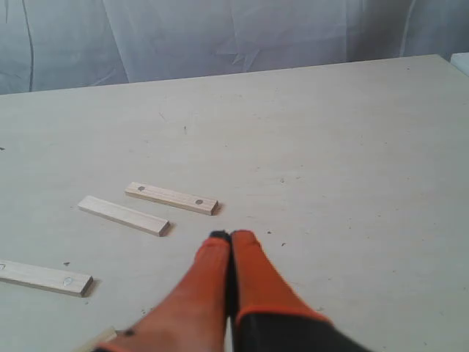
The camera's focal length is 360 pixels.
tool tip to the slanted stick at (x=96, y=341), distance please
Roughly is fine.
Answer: 8 in
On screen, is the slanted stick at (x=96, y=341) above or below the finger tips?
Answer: below
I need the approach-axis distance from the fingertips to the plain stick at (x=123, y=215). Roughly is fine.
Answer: 9 in
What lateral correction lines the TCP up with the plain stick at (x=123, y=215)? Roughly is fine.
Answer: left: 4 in
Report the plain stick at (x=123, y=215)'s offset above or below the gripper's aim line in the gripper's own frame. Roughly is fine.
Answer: down: 5 in
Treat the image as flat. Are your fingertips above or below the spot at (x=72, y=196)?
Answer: below
